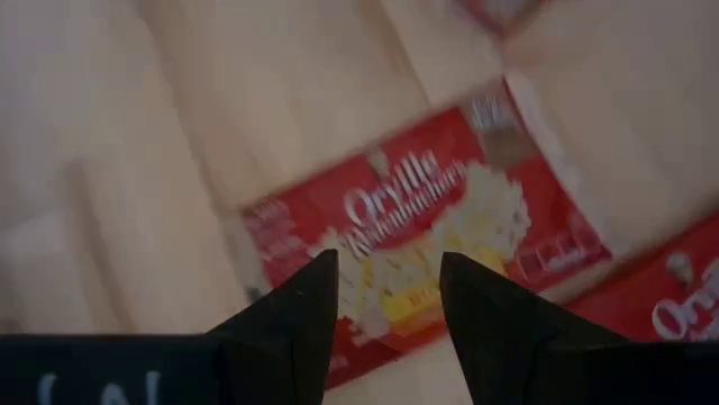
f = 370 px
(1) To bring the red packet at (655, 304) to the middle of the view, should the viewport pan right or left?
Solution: right
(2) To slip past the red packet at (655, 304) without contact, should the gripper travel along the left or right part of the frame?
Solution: left
